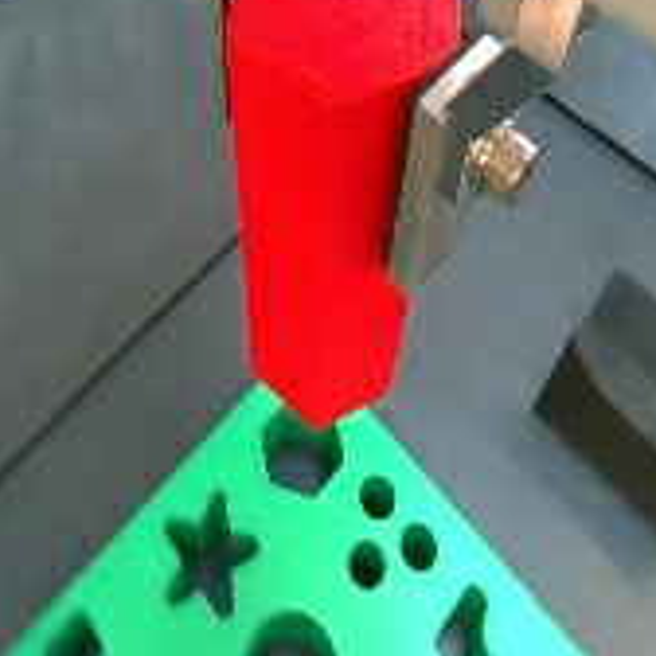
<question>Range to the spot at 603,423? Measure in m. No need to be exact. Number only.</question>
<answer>0.42</answer>
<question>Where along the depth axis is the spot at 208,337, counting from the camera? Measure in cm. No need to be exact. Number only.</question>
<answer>47</answer>
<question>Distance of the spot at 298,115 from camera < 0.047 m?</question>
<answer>no</answer>
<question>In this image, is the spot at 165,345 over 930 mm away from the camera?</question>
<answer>no</answer>
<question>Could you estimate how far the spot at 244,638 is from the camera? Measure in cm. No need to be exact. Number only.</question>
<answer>34</answer>
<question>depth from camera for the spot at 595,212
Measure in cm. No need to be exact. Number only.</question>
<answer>55</answer>
